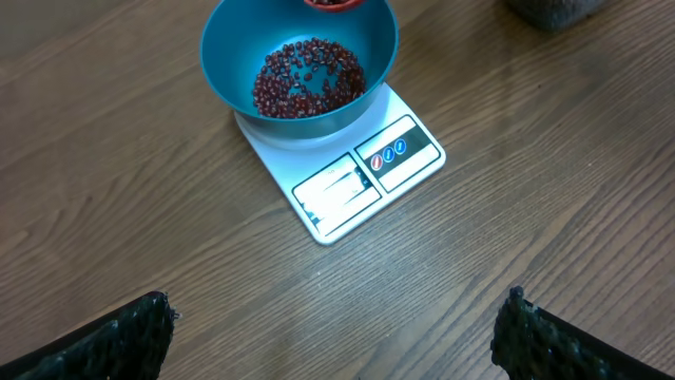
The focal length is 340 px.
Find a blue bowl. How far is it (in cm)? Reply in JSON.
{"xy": [251, 25], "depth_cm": 33.5}
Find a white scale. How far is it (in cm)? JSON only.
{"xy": [343, 173], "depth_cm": 32.8}
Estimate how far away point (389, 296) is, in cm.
30.5
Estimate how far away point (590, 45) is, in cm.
38.8
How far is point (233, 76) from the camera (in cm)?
32.4
